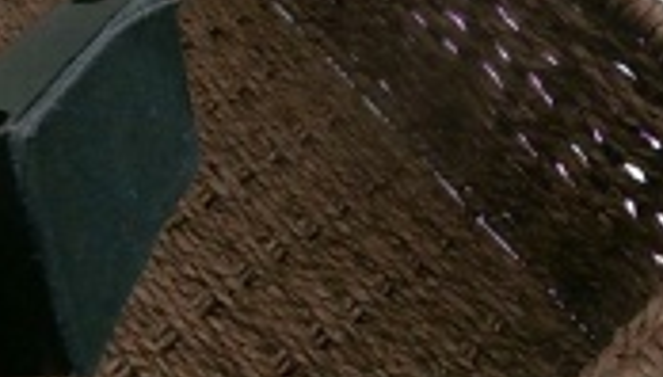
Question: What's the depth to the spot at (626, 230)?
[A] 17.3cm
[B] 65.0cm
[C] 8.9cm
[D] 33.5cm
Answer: [A] 17.3cm

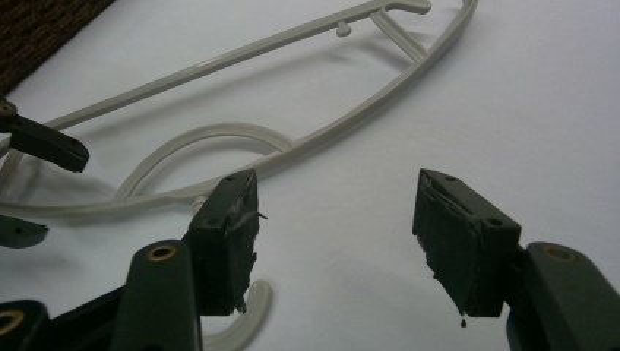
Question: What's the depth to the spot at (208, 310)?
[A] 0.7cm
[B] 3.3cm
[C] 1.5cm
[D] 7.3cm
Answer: [D] 7.3cm

